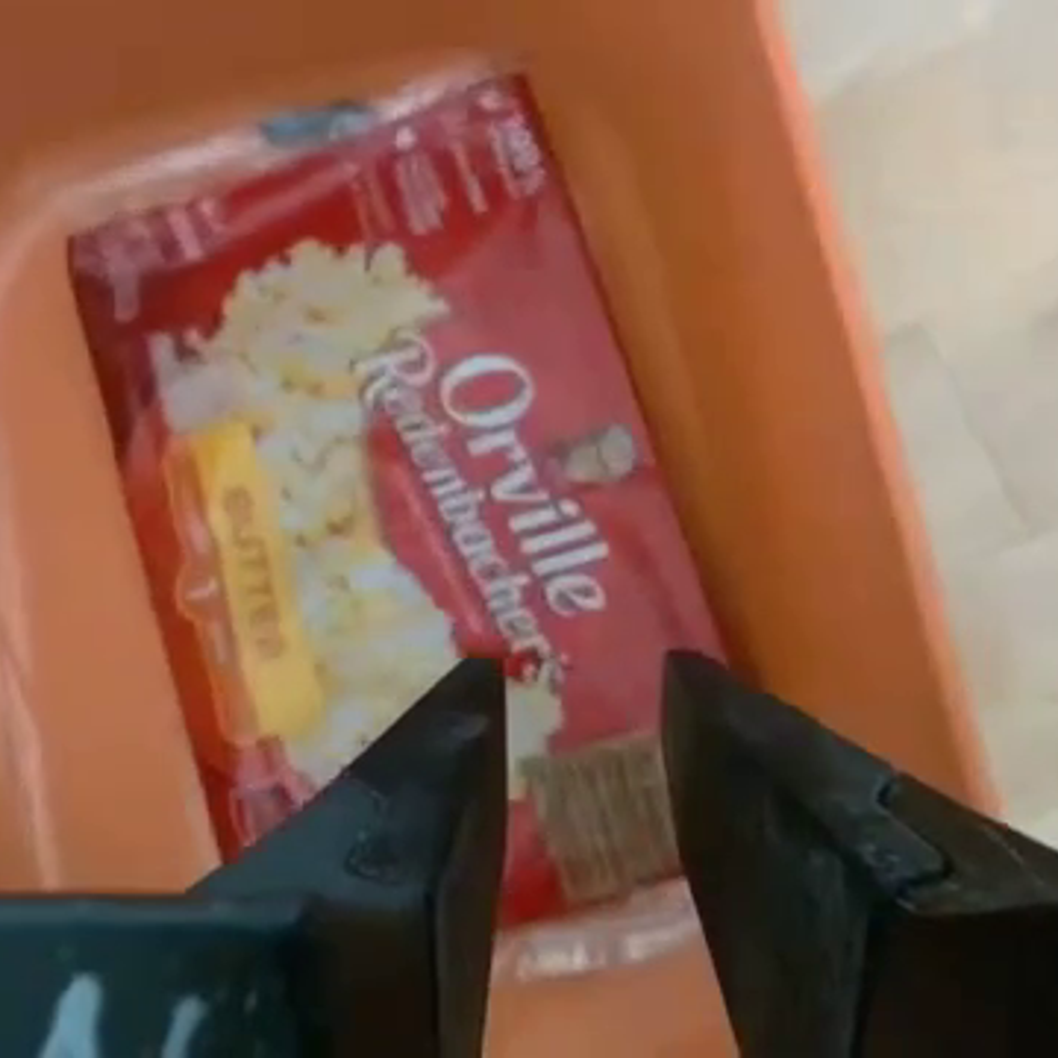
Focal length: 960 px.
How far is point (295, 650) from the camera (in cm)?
16.3
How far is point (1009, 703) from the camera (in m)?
0.17
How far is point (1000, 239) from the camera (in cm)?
18.1
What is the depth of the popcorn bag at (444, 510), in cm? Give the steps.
Physical size ~ 9.3 cm
Edges: (150, 592), (654, 453)
Apparent size = sqrt((654 - 150)**2 + (592 - 453)**2) = 523 px
Depth = focal length * physical size / apparent size = 960 * 9.3 / 523 = 17.1 cm
